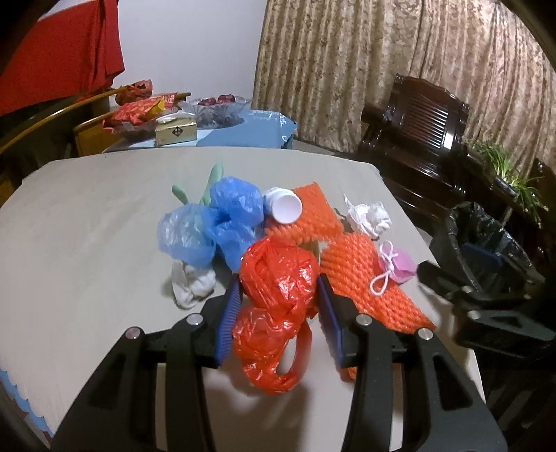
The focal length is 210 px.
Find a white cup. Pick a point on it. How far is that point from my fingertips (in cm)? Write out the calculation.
Where the fingertips would meet: at (279, 284), depth ≈ 13.1 cm
White cup: at (285, 209), depth ≈ 18.2 cm
Ahead = object depth - fingertip depth = 18.2 - 13.1 = 5.1 cm
Right of the fingertips ≈ 0.5 cm
Down from the fingertips ≈ -5.1 cm
Distance = √(ahead² + right² + down²) = √(5.1² + 0.5² + (-5.1)²) = 7.2 cm
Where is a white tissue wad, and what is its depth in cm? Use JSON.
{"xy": [195, 285], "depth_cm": 17.6}
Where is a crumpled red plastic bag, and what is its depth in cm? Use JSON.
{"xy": [275, 323], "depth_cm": 9.5}
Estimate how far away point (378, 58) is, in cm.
133.0
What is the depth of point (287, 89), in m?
1.99
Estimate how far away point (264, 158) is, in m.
0.45
